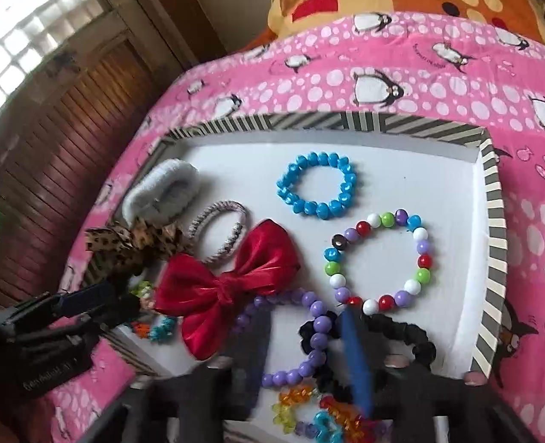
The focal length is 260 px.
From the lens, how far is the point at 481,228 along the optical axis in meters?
0.127

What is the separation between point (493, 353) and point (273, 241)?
5.76 inches

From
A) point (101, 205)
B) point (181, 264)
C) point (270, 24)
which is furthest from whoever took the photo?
point (270, 24)

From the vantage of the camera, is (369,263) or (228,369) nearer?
(228,369)

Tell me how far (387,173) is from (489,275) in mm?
108

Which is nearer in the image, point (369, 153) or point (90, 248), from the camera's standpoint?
point (369, 153)

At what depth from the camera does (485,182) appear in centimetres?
12.8

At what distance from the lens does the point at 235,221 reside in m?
0.218

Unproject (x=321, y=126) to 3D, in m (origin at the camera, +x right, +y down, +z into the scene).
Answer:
(0.040, -0.081, 0.208)

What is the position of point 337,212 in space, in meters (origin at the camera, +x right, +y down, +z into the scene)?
(0.045, -0.007, 0.180)

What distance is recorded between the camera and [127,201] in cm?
22.0

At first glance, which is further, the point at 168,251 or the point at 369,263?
the point at 168,251

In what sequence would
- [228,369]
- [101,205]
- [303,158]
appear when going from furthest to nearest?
[101,205]
[303,158]
[228,369]

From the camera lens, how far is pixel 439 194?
15.8cm

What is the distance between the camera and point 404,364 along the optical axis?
0.223ft

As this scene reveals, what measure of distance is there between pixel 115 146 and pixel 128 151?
0.184 m

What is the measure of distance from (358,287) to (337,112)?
0.132 meters

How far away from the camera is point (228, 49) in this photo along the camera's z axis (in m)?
0.695

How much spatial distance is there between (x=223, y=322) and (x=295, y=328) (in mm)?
44

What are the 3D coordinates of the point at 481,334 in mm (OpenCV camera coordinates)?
(99, 53, 88)

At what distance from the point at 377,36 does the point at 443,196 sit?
9.46 inches

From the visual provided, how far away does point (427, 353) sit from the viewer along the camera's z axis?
0.098 m

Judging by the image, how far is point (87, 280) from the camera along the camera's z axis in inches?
9.04
